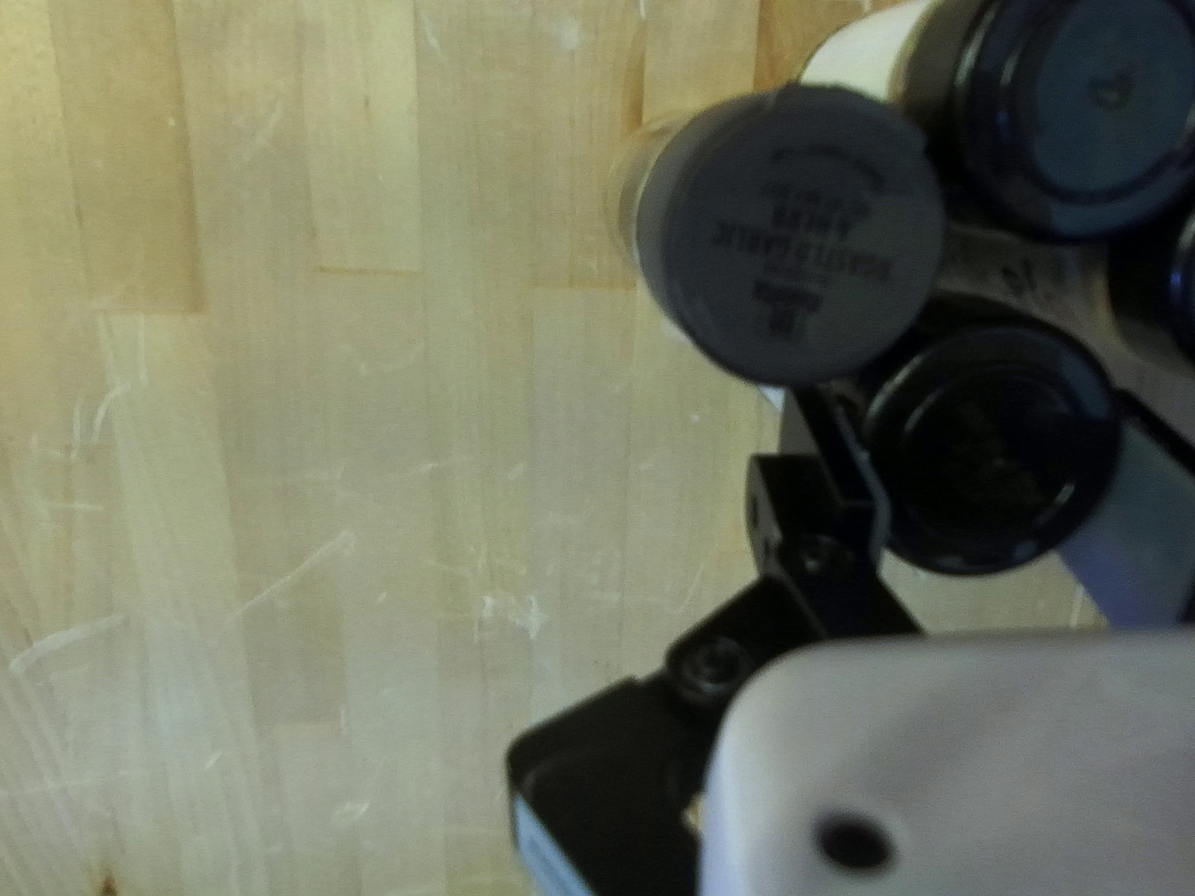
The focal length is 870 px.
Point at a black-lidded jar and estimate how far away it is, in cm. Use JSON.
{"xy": [991, 418], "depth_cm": 14.1}
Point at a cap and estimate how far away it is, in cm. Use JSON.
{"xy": [792, 206], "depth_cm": 12.5}
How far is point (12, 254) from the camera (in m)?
0.221
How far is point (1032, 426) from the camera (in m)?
0.141
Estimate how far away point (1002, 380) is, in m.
0.140
